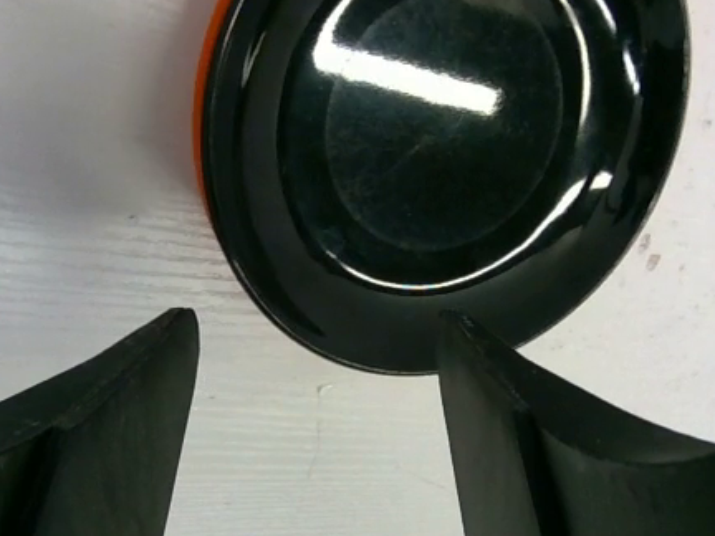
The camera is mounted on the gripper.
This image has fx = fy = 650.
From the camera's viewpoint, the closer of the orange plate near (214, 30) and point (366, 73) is the orange plate near (214, 30).
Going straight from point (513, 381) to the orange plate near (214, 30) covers 10.7 centimetres.
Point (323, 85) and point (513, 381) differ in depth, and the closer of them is point (513, 381).
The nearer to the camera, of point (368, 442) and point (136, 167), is point (136, 167).
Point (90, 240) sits 17.2 centimetres from the camera.
